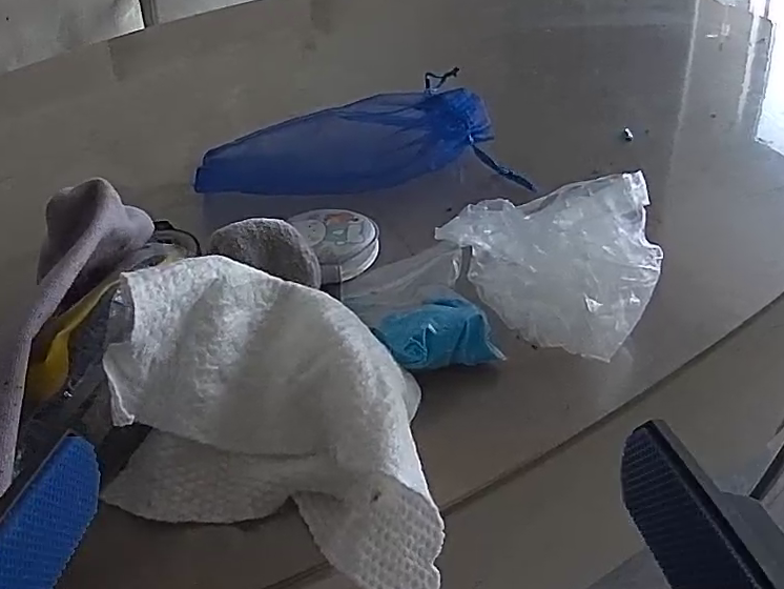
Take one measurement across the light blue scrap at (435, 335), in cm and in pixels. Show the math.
True size ≈ 2.7 cm
Endpoints: (431, 297), (440, 369)
Apparent size = √((440 − 431)² + (369 − 297)²) = 73 px
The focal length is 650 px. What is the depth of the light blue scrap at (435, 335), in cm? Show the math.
Depth = focal length × true size / apparent size = 650 × 2.7 / 73 = 24.0 cm
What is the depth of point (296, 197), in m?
0.36
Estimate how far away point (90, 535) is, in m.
0.20
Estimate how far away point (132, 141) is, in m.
0.44
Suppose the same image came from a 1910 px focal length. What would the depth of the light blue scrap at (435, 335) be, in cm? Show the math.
Depth = focal length × true size / apparent size = 1910 × 2.7 / 73 = 70.6 cm
